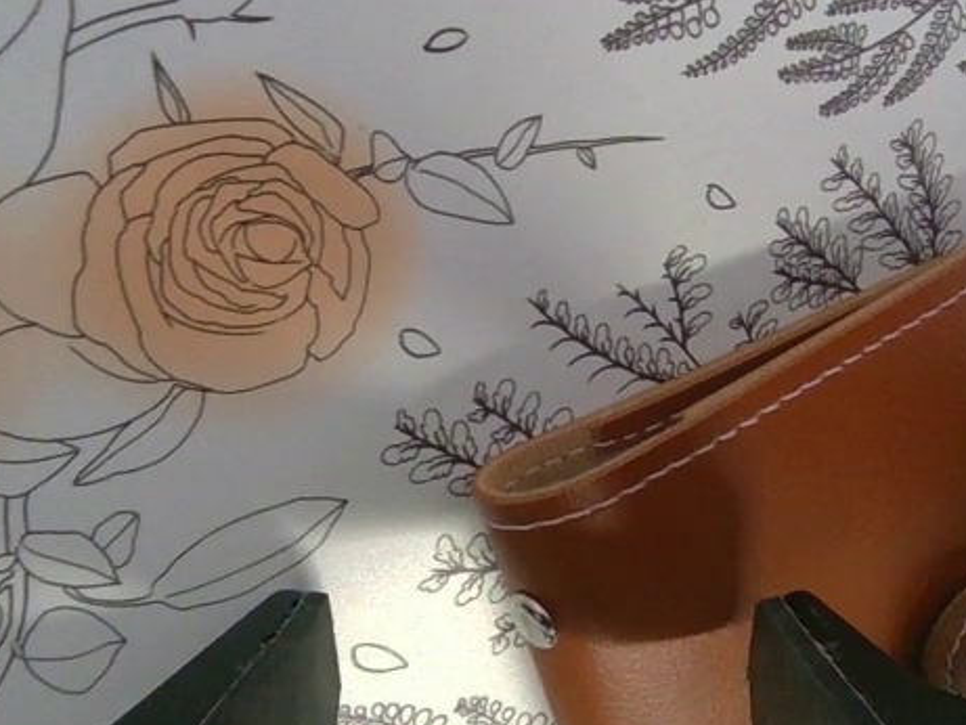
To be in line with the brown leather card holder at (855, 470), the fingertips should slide 35 millimeters right.
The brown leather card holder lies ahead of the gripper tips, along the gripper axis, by 15 millimeters.
